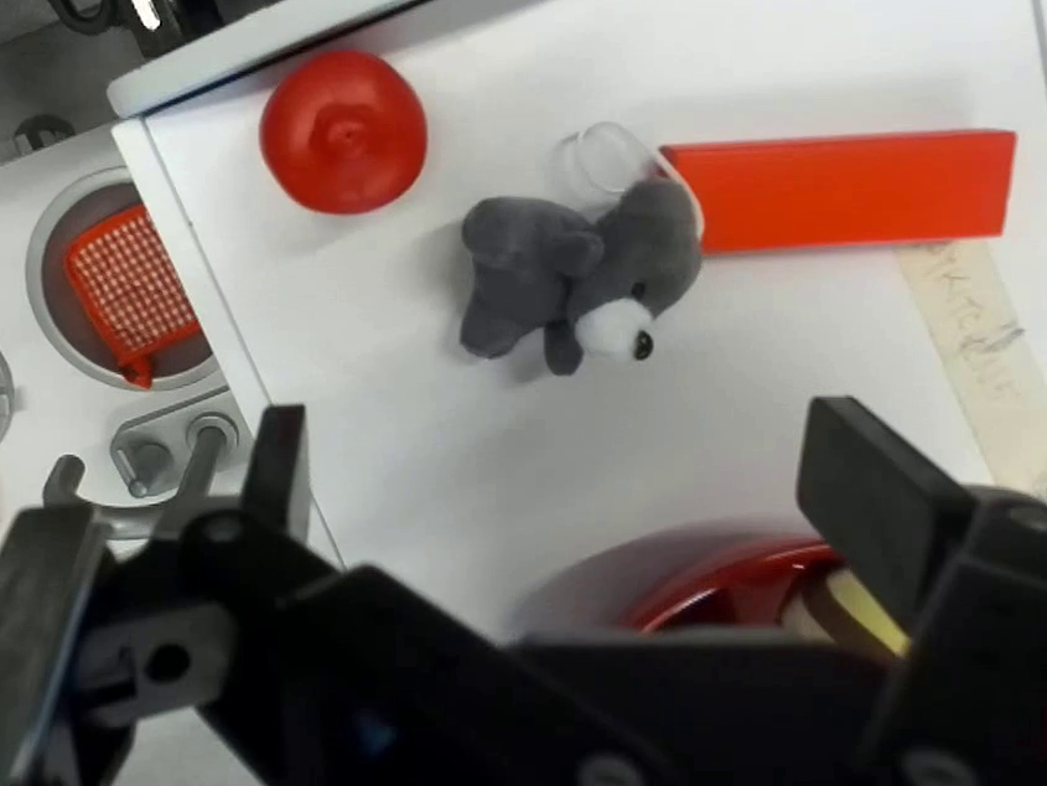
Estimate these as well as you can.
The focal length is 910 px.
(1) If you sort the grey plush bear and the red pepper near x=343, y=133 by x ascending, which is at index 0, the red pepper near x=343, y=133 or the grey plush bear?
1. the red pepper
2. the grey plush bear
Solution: 1. the red pepper
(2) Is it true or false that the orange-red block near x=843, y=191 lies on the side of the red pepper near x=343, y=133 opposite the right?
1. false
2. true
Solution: 1. false
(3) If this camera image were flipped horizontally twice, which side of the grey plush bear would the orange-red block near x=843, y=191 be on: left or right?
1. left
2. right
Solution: 2. right
